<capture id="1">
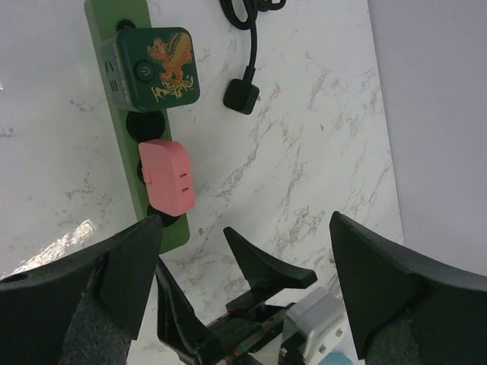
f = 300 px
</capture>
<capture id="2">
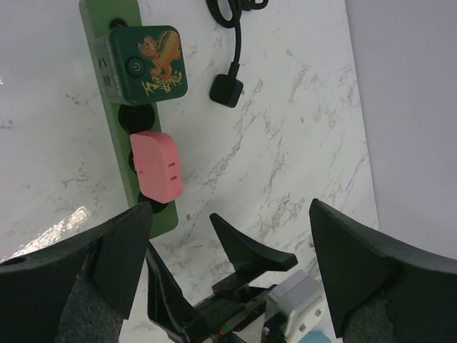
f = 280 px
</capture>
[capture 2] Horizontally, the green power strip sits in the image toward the left.
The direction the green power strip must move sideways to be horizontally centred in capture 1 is right.
